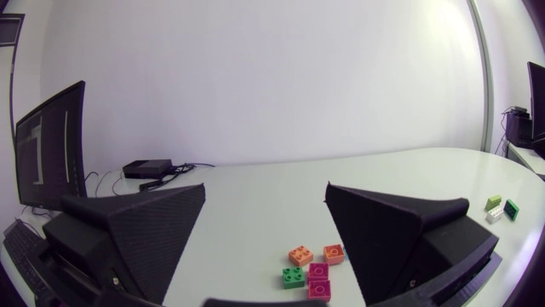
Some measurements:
Q1. Which is farther out, the spot at <365, 171> or the spot at <363, 108>? Format: JSON
A1. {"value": "spot at <363, 108>"}

Q2. What's the camera's distance to the small bricks at <317, 270>? (in m) Format: JSON
A2. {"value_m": 0.243}

